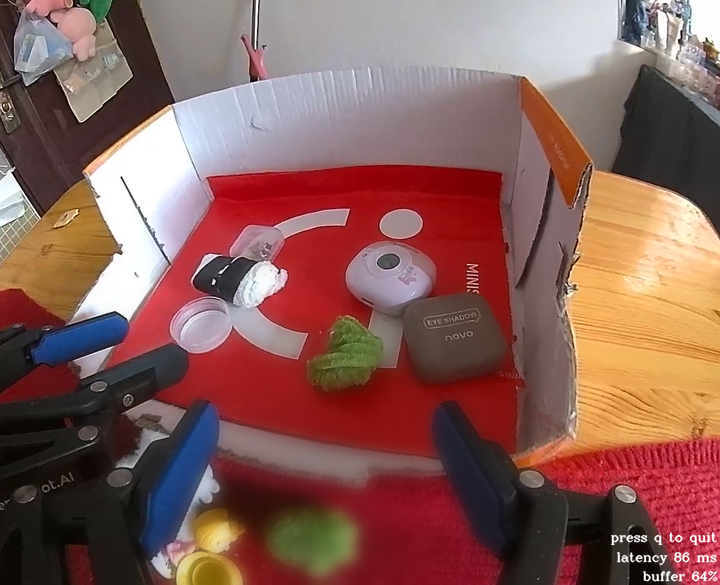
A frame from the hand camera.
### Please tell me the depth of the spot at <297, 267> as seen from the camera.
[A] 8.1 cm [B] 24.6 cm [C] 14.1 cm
B

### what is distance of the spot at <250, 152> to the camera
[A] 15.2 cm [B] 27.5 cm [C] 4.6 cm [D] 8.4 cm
B

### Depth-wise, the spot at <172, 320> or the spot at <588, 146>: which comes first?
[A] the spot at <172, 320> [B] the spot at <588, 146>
A

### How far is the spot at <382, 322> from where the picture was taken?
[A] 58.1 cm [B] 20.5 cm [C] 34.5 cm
B

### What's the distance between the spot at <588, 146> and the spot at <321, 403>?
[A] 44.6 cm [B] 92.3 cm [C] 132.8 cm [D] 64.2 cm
C

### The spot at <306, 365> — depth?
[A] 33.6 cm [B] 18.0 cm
B

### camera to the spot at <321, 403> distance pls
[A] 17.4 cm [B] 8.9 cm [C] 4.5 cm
A

